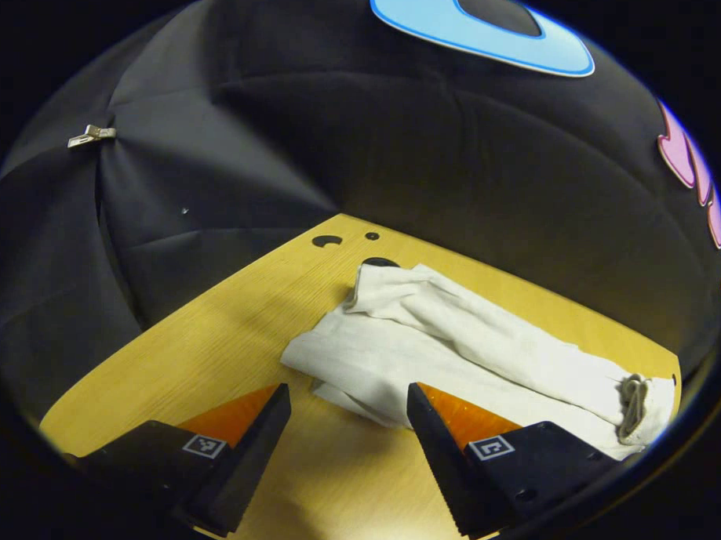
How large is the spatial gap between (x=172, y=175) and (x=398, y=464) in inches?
21.15

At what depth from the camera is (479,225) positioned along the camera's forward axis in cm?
32.6

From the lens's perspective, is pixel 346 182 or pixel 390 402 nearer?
pixel 390 402

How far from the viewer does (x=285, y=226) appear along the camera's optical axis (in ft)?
1.469

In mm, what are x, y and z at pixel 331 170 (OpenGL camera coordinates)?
(-44, 177, -363)

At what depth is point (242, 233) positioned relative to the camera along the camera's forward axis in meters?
0.442

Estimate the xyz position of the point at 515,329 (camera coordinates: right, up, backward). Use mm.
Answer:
(166, -71, -226)

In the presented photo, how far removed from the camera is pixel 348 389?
0.154 metres

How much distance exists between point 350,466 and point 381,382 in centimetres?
7.3

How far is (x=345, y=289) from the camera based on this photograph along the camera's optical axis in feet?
0.861

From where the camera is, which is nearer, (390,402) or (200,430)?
(200,430)

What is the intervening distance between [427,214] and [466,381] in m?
0.271

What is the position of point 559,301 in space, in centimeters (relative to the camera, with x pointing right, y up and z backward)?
(32.1, -5.4, -30.7)

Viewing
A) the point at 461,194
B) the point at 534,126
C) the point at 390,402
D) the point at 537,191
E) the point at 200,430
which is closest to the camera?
the point at 200,430

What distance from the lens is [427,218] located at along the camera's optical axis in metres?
0.361

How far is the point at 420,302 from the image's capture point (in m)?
0.239

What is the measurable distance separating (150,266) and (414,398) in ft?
1.727

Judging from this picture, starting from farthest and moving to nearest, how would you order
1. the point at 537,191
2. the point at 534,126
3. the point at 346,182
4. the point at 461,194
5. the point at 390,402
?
the point at 346,182 > the point at 461,194 > the point at 537,191 > the point at 534,126 > the point at 390,402

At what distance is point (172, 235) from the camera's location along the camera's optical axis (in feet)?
1.259

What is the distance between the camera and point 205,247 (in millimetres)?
427

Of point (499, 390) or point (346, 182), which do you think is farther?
point (346, 182)

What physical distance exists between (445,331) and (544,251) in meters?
0.230

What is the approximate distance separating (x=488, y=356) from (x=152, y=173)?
0.575 m
